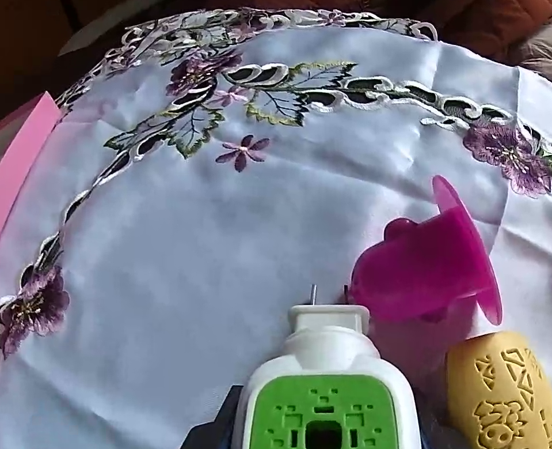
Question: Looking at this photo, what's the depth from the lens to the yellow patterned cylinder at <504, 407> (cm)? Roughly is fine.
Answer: Approximately 8 cm

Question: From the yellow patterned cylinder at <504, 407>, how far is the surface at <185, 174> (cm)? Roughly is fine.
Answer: Approximately 17 cm

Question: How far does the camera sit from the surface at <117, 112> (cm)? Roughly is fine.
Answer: Approximately 24 cm

